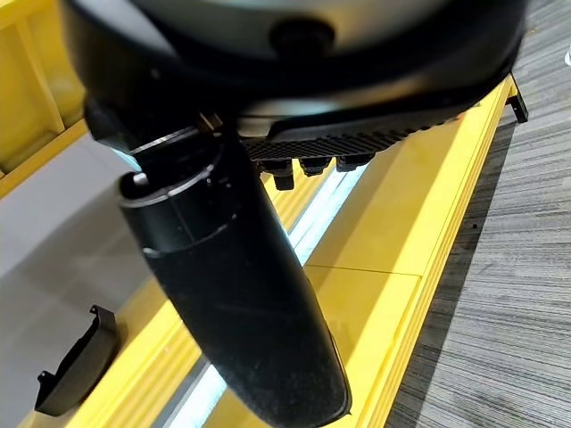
- Give me the depth of point <509, 318>. Measure in inches.
- 24.3 inches
- Give me the depth of point <443, 61>. Measure in inches.
- 1.8 inches
- Give me the depth of point <500, 300>. Measure in inches.
- 25.8 inches
- Give me the depth of point <187, 159>. Measure in inches.
- 2.4 inches
- Give me the depth of point <350, 100>. Measure in inches.
- 2.2 inches
